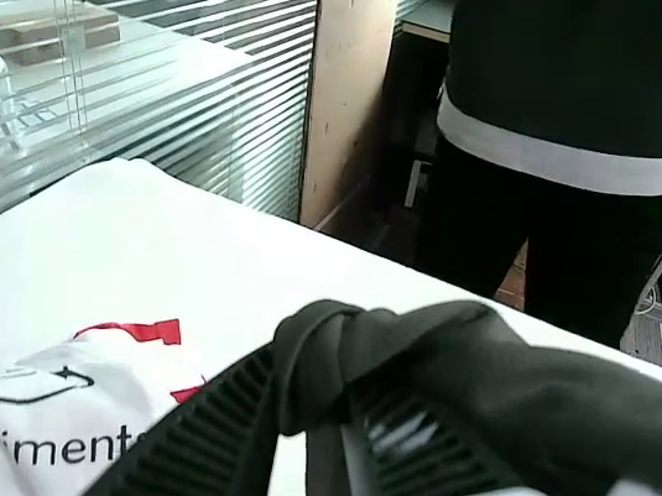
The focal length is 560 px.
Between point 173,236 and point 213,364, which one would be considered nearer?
point 213,364

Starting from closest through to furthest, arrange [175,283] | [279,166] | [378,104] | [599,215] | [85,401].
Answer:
[85,401]
[175,283]
[599,215]
[279,166]
[378,104]

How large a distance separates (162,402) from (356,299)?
0.884 ft

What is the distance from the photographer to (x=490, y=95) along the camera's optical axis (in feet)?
2.12

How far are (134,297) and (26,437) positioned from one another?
23.6 centimetres

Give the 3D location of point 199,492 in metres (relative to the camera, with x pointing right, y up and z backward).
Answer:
(-0.019, -0.036, -0.083)

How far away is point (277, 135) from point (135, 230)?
0.71m

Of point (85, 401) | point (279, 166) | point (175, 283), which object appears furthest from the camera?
point (279, 166)

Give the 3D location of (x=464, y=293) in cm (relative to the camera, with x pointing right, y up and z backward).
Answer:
(14.8, -5.1, -61.6)

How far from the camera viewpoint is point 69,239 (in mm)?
578

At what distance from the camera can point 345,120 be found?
1641 millimetres

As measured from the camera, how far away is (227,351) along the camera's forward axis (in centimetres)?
49.1

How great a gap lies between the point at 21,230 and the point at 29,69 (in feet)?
0.63

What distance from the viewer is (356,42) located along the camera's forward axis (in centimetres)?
154.9

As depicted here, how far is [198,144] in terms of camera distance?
0.99 metres

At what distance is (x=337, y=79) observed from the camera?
1495mm

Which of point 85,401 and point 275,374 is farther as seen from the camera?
point 85,401

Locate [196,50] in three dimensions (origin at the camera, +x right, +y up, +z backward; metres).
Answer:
(-0.218, 0.320, -0.918)

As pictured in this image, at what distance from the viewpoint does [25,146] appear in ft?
2.14

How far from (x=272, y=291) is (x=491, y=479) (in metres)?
0.49

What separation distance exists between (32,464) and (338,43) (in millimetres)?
1319

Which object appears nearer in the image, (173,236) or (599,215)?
(173,236)

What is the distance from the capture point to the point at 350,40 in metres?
1.51
